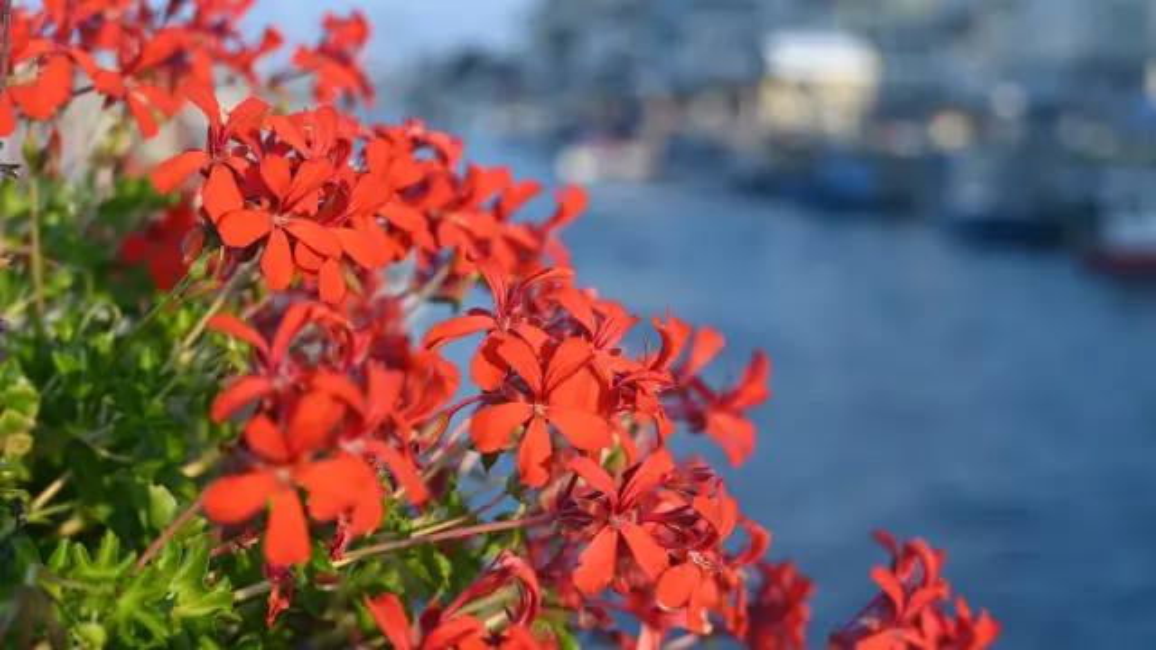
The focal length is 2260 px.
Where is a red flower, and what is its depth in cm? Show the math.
Pixel: (291, 475)
Edge pixels: (241, 522), (342, 408)
Apparent span = sqrt((342 - 241)^2 + (522 - 408)^2) = 152 px
Physical span: about 4.4 cm
Depth = focal length * physical span / apparent span = 2260 * 4.4 / 152 = 65.4 cm
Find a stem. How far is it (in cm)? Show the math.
Pixel: (443, 537)
Edge pixels: (333, 564), (553, 515)
Apparent span = sqrt((553 - 333)^2 + (564 - 515)^2) = 225 px
Physical span: about 7.6 cm
Depth = focal length * physical span / apparent span = 2260 * 7.6 / 225 = 76.3 cm
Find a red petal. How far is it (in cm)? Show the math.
Pixel: (239, 497)
Edge pixels: (205, 511), (277, 481)
Apparent span = sqrt((277 - 205)^2 + (511 - 481)^2) = 78 px
Physical span: about 2.2 cm
Depth = focal length * physical span / apparent span = 2260 * 2.2 / 78 = 63.7 cm
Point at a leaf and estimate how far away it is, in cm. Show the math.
Pixel: (197, 591)
Edge pixels: (192, 540), (206, 627)
Apparent span = sqrt((206 - 192)^2 + (627 - 540)^2) = 88 px
Physical span: about 2.8 cm
Depth = focal length * physical span / apparent span = 2260 * 2.8 / 88 = 71.9 cm
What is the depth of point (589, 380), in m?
0.740
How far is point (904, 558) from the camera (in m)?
0.858
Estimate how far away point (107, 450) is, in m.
0.854
